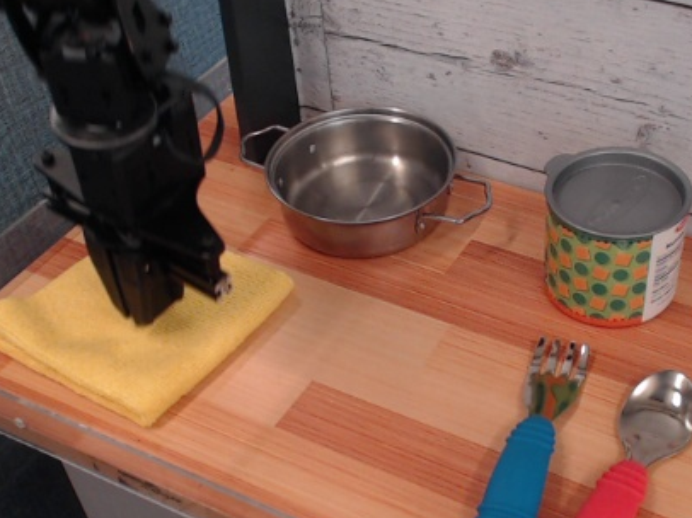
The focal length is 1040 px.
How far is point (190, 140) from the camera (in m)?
0.438
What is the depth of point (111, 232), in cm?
45.5
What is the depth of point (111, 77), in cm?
37.9
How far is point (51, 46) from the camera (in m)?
0.374
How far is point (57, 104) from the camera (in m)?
0.392
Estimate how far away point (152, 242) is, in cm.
44.3
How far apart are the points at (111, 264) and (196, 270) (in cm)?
5.1
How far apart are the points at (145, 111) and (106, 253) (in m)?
0.080
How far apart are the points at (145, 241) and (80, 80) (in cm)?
8.2
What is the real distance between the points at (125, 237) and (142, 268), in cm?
2.2
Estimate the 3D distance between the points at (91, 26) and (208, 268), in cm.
10.5
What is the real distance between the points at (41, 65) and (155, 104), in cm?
4.4
